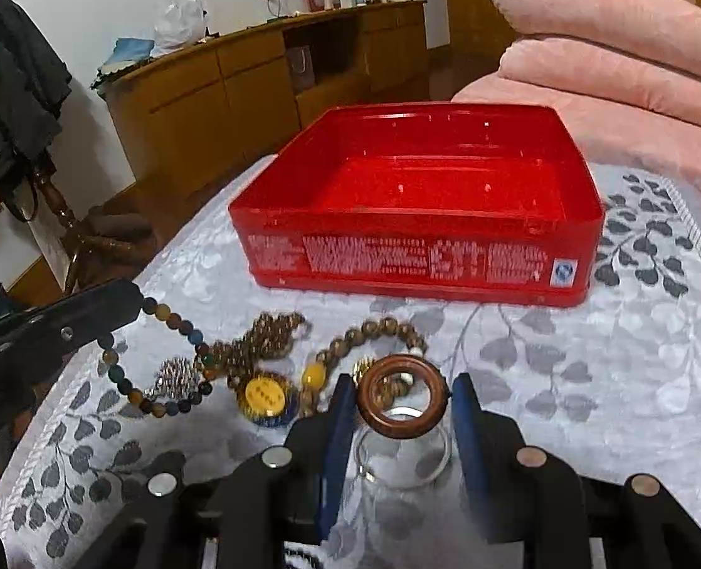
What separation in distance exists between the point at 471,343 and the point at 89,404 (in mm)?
277

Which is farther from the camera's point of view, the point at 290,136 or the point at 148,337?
the point at 290,136

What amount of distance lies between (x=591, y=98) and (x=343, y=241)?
0.799 meters

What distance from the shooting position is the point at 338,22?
6.201 feet

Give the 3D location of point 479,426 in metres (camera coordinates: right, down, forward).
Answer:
(0.031, 0.035, 0.087)

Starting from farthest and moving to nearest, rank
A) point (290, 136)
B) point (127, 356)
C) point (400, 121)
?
point (290, 136), point (400, 121), point (127, 356)

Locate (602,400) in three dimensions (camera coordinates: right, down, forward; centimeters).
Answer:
(13.3, 6.2, 16.7)

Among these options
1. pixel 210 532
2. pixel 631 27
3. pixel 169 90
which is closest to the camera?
pixel 210 532

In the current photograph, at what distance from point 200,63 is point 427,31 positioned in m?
2.608

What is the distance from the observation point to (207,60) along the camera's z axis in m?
1.329

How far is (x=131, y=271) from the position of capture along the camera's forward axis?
1366 mm

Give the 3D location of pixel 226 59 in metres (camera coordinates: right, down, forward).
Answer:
(-0.563, -0.952, 1.387)

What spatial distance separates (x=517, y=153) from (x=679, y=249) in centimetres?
20.0

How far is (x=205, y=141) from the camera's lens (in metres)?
1.482

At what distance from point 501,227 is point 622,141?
58.7 centimetres

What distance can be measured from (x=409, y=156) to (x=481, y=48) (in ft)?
12.114

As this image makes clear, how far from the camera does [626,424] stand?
0.153 meters

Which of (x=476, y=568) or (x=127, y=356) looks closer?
(x=476, y=568)

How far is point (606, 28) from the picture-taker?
55.0 cm

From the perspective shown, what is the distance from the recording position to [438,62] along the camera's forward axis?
3.011 meters

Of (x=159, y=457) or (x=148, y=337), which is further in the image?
(x=148, y=337)

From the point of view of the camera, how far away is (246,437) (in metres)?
0.198

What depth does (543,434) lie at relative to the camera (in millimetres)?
164
